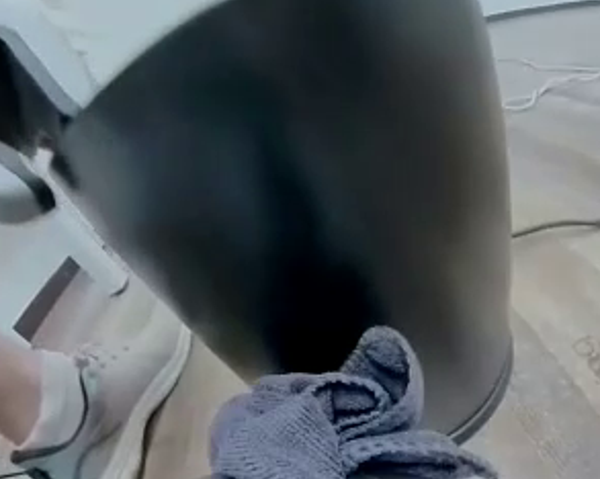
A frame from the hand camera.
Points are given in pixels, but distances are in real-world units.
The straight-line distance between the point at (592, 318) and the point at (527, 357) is 7.1 cm.
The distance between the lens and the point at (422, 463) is 6.3 cm.
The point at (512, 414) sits 16.6 cm from the camera.
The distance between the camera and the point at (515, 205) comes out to 35.0 cm.
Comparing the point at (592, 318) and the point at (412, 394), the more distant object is the point at (592, 318).
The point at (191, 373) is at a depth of 35.7 cm.
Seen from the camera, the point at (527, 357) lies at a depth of 19.5 cm.
